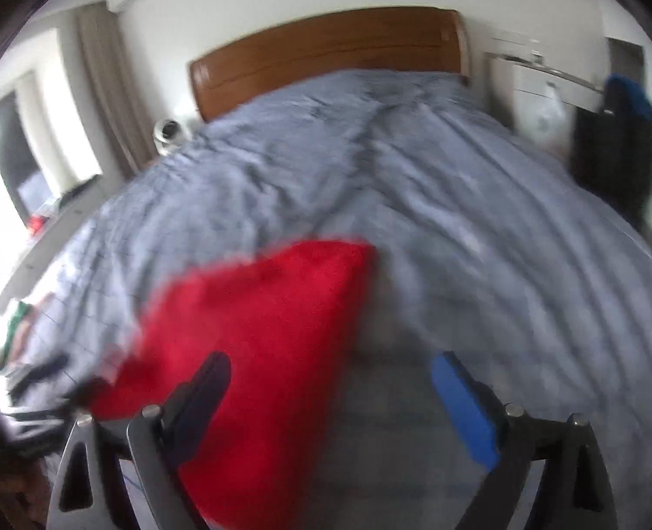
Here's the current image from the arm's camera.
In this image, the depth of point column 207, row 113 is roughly 1.500 meters.
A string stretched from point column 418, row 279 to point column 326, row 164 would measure 0.312 meters.
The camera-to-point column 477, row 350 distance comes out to 0.166 meters.
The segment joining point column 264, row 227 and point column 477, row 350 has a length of 0.280 meters.
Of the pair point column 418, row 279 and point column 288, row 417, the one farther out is point column 418, row 279.
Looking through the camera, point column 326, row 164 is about 0.457 meters away.
